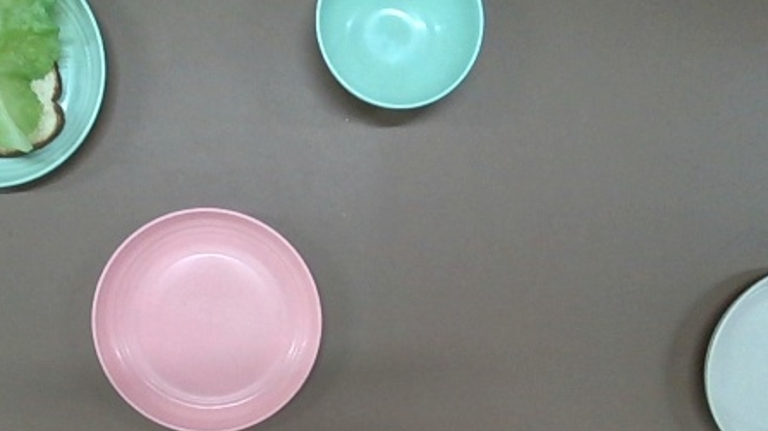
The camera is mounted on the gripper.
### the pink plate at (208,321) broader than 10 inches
no

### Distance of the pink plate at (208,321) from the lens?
59.9 centimetres

